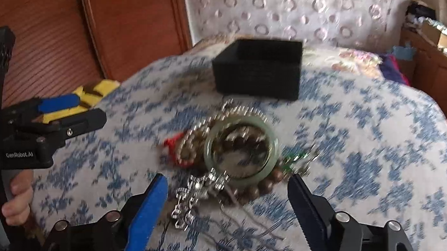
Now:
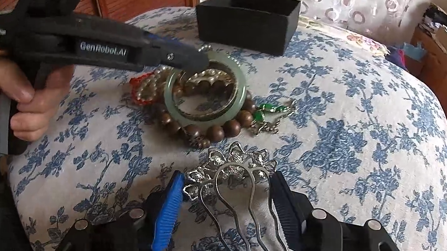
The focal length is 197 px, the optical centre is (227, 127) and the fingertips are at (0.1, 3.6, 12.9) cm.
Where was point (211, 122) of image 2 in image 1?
[249, 181]
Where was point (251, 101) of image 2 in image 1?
[282, 154]
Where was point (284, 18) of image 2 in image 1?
[297, 68]
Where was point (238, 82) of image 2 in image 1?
[269, 138]
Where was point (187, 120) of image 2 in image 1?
[228, 179]
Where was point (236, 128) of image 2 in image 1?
[269, 186]
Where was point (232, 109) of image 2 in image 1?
[268, 166]
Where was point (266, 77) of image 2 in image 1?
[289, 125]
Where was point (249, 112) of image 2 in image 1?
[279, 169]
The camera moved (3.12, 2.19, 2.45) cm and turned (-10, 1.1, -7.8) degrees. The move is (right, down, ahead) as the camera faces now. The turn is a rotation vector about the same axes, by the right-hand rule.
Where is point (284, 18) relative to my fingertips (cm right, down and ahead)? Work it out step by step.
In image 1: (297, 68)
Lens distortion: too large to triangulate
Depth by eye: about 19.4 cm
Right of the camera: about 6.6 cm
Down from the camera: about -12.5 cm
Offset = (right, down, depth) - fingertips = (6.6, -12.5, 19.4) - (0.1, 3.6, 12.9) = (6.5, -16.1, 6.5) cm
If I closed now, would that point be between the fingertips? no
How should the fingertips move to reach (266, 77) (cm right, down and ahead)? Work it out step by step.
In image 1: (289, 125)
Lens distortion: small
With the camera's turn undone = (289, 125) rotated by (10, -1.1, 7.8) degrees = (288, 99)
Parallax in x = 288 - 266 = 22 px
Pixels from centre = 288 - 227 = 61 px
Depth = (focal length * move right - pixels from centre * move ahead) / parallax = (197 * 3.12 - 61 * 2.45) / 22 = (614.64 - 149.45) / 22 = 465.19 / 22 = 21.1 cm
Right of the camera: about 4.3 cm
Down from the camera: about -5.6 cm
Offset = (right, down, depth) - fingertips = (4.3, -5.6, 21.1) - (0.1, 3.6, 12.9) = (4.2, -9.2, 8.2) cm
If I closed now, would that point be between the fingertips? no
